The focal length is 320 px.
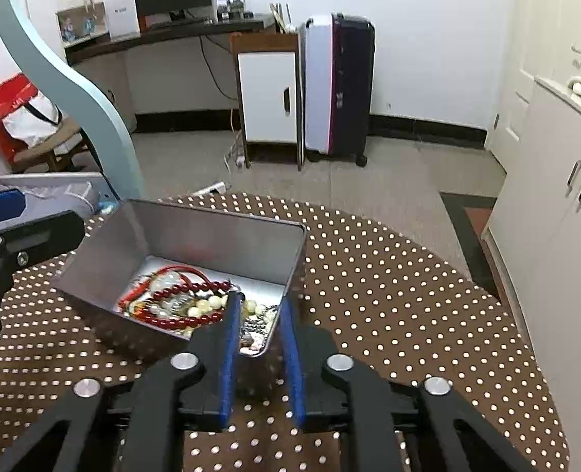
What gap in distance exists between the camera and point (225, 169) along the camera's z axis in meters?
1.665

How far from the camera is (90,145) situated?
1400 millimetres

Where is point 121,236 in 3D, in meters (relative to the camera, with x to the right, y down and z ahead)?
(-0.128, 0.001, 0.219)

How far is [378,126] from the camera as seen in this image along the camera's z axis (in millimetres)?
2025

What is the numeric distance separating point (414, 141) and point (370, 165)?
0.523 metres

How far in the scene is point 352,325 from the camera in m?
0.217

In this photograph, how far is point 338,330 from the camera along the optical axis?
21.4 centimetres

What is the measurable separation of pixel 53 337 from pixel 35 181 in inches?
31.13

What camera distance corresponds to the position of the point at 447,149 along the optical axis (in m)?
1.901

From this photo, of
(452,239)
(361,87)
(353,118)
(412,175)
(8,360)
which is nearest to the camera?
(8,360)

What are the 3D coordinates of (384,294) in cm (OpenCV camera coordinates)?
(7.2, 4.5, 23.4)

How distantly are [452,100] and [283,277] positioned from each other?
217.4 centimetres

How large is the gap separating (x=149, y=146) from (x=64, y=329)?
6.566ft

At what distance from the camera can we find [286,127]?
1489 millimetres

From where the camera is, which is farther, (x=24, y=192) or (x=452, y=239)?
(x=452, y=239)

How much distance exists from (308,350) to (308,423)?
0.024 m

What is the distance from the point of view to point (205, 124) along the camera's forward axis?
2.093 meters

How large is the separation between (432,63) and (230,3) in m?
1.298

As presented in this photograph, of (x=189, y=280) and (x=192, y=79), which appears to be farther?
(x=192, y=79)

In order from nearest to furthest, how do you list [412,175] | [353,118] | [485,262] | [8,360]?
[8,360] < [485,262] < [353,118] < [412,175]

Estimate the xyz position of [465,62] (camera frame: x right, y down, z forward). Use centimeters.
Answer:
(118.5, -110.7, 163.3)

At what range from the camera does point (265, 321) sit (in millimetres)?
212

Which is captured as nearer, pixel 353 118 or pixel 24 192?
pixel 24 192
